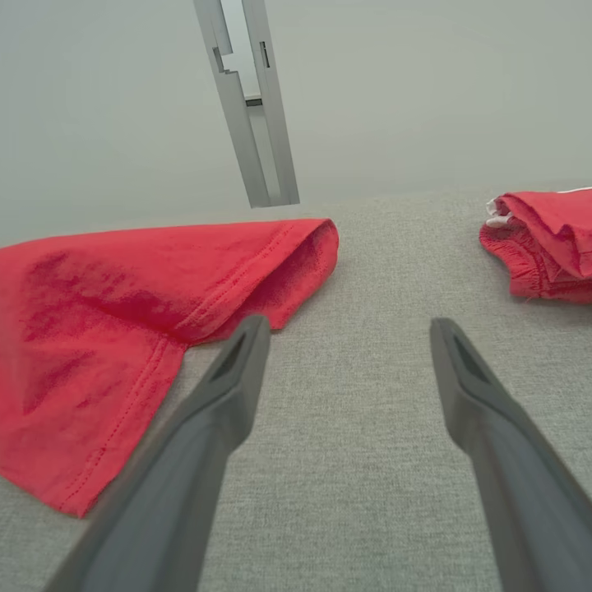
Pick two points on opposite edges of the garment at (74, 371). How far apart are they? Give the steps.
True size ~ 14.2 cm
Edge pixels: (66, 237), (83, 514)
Size in pixels = sqrt((83 - 66)**2 + (514 - 237)**2) = 278 px
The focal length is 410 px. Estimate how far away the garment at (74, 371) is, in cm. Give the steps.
Distance from the camera = focal length * true size / size in pixels = 410 * 14.2 / 278 = 20.9 cm
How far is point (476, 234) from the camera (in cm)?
33.6
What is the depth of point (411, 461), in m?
0.18
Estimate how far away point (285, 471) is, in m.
0.19
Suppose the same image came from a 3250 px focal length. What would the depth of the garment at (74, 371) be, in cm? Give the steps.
Distance from the camera = focal length * true size / size in pixels = 3250 * 14.2 / 278 = 166.0 cm
